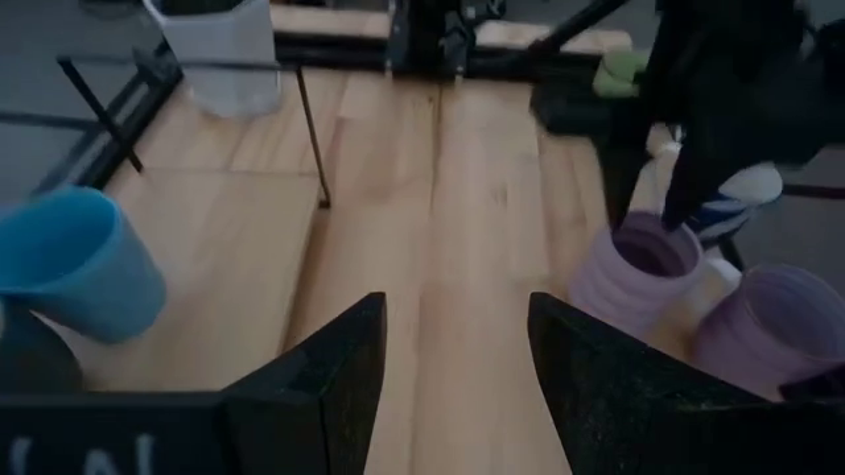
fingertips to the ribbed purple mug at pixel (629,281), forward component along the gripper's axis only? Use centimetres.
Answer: 22.4 cm.
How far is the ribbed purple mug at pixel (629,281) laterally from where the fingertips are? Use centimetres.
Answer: Right by 15.8 cm.
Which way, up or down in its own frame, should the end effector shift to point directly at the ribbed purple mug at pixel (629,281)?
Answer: Down.
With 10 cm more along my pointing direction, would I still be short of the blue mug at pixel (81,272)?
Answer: Yes.
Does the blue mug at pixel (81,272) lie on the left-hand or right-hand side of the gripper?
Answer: Left.
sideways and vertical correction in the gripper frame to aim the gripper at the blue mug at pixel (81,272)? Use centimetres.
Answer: Left by 23.6 cm, down by 5.8 cm.
